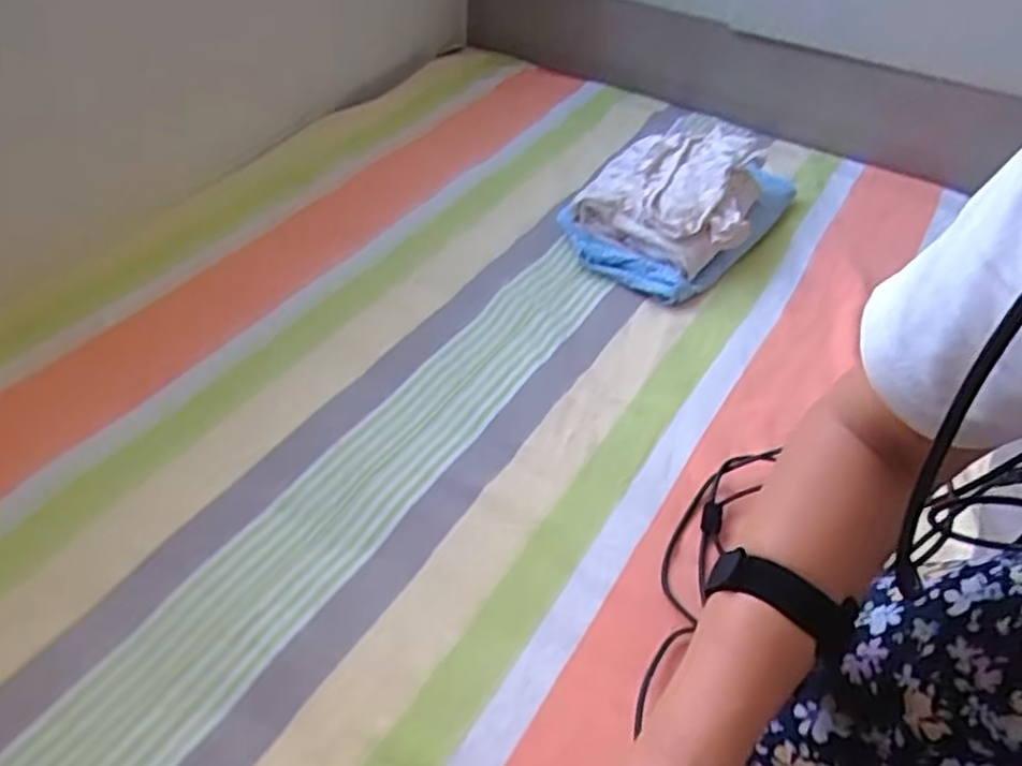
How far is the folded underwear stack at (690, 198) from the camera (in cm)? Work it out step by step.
Edge pixels: (607, 277), (753, 132)
True span ≈ 26.5 cm
Span in the image = √((753 - 607)² + (277 - 132)²) = 206 px
Focal length ≈ 740 px
Depth = focal length × true span / span in the image = 740 × 26.5 / 206 = 95.2 cm
